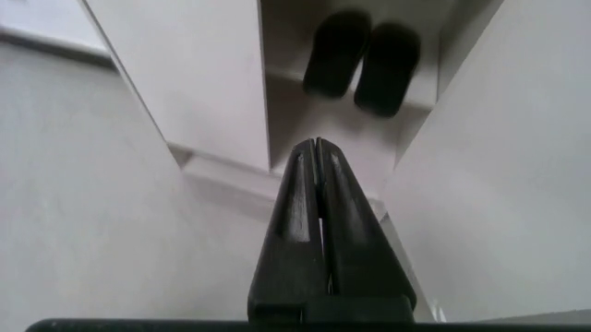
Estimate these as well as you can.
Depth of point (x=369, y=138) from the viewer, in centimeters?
70.8 cm from the camera.
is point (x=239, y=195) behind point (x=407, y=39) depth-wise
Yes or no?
yes
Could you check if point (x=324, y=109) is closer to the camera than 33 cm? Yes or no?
no
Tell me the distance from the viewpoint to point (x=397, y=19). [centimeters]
Somewhere near 55.4 cm.
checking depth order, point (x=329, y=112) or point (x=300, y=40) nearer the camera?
Closer: point (x=300, y=40)
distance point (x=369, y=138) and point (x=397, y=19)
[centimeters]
roughly 25.9 cm
